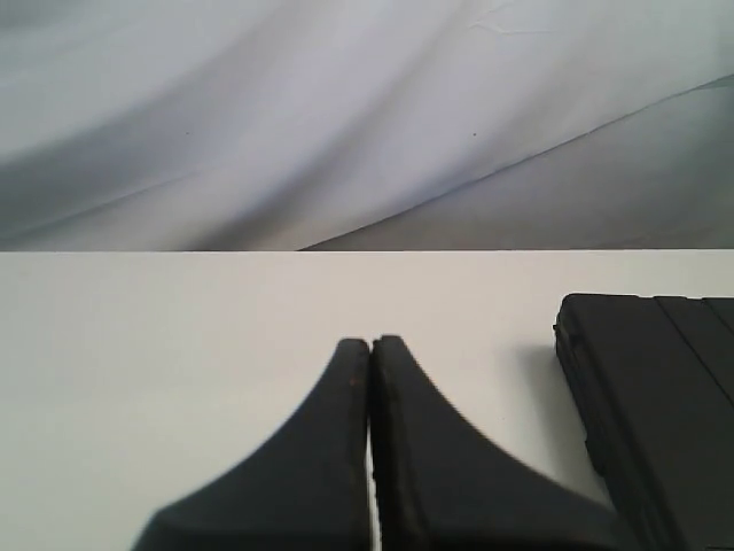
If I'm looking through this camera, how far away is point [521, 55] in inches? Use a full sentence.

From the viewpoint of this photo, point [521, 55] is 32.2 in away.

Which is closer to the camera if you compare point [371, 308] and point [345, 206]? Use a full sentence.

Of point [345, 206] and point [371, 308], the one nearer the lens is point [371, 308].

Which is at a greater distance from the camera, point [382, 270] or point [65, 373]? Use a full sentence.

In terms of distance to the camera, between point [382, 270] and point [65, 373] the larger belongs to point [382, 270].

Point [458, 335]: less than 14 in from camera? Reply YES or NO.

NO.

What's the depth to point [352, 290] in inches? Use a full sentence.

The distance between the camera and point [352, 290] comes out to 23.0 in.

